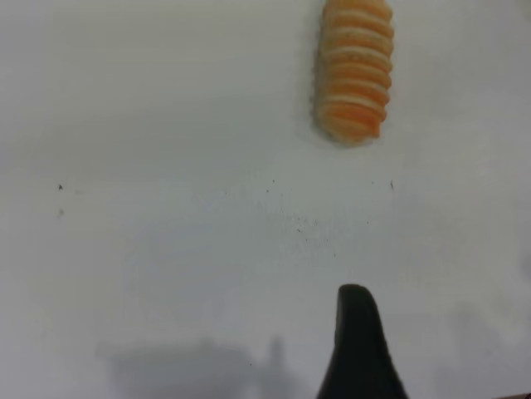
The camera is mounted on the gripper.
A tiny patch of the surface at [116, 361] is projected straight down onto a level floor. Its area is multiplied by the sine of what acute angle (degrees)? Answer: 90°
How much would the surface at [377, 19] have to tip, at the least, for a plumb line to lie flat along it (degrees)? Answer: 72°
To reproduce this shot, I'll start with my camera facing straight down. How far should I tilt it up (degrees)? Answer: 18°
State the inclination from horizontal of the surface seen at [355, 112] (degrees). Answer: 15°
